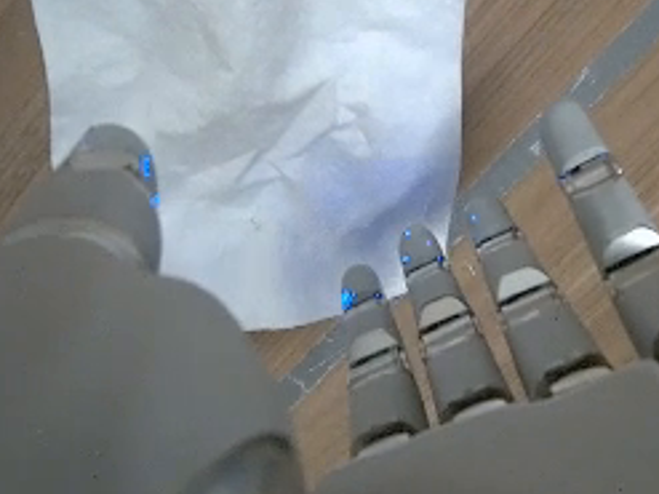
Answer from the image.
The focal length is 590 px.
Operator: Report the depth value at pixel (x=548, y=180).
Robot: about 26.5 cm
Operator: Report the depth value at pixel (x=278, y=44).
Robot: about 19.8 cm
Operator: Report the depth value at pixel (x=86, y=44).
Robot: about 18.5 cm
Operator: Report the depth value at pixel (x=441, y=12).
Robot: about 20.4 cm
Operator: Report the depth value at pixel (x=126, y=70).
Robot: about 19.1 cm
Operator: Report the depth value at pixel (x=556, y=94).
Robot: about 24.0 cm
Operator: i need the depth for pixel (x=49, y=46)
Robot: about 18.2 cm
